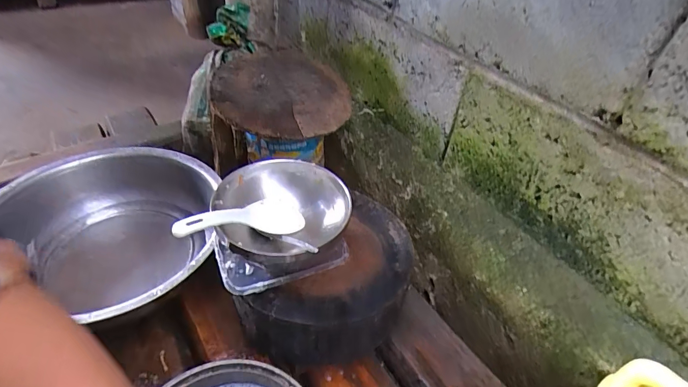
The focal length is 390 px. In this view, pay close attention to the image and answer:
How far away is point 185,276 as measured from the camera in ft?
1.81

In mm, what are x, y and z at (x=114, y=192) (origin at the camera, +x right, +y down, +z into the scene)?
(-453, -1, 777)

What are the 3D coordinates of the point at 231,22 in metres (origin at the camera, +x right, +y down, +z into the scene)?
(-0.252, -0.385, 0.882)

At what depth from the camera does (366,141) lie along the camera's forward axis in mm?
758

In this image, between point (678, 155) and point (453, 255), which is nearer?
point (678, 155)

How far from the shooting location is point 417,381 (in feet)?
1.92

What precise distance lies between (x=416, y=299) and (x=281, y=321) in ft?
1.02

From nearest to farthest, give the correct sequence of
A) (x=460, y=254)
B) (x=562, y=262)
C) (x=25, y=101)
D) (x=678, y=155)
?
(x=678, y=155) < (x=562, y=262) < (x=460, y=254) < (x=25, y=101)

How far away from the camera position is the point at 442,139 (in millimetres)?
663

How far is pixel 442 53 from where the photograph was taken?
601mm

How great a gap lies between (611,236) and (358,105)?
50.3 centimetres

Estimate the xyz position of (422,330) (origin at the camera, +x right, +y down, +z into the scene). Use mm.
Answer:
(128, 225, 642)

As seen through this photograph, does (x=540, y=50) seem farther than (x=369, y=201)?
No

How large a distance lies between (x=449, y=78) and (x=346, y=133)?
245mm

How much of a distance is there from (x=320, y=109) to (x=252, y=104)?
114mm

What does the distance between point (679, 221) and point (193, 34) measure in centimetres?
196.6

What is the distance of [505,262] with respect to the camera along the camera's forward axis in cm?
56.0

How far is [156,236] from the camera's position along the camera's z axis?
0.75 meters

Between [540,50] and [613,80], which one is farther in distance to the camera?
[540,50]

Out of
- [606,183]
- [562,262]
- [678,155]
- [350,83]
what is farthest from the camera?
[350,83]

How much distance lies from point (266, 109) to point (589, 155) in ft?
1.56

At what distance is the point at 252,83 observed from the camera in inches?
27.13

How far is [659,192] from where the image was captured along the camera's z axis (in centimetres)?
41.8
